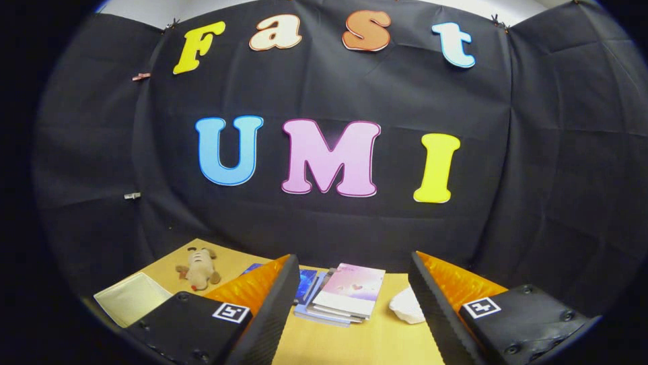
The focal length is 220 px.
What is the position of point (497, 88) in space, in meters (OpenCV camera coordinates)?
(0.739, -0.464, 0.652)

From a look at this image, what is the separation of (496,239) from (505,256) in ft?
0.392

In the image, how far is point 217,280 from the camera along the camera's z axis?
2.163ft

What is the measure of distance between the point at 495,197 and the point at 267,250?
40.96 inches

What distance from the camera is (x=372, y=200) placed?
817 millimetres

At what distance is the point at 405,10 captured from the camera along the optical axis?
2.140 ft

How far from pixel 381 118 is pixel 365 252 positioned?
2.002 feet

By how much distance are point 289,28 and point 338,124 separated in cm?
58.7

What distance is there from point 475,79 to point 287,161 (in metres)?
0.876

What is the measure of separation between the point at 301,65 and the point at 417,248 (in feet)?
3.221

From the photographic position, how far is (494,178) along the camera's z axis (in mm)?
728

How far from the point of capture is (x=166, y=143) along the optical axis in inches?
37.17

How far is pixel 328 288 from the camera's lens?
0.563 meters

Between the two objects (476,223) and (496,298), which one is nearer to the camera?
(496,298)

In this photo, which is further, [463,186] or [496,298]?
[463,186]

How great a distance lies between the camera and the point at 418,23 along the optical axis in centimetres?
65.8

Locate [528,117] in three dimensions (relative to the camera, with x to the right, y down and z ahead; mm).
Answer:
(858, -307, 595)

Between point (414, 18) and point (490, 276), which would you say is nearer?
point (414, 18)

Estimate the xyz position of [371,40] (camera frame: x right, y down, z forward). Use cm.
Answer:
(17.2, -67.1, 71.6)

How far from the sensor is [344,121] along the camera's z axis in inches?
30.83

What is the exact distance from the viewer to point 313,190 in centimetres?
84.1
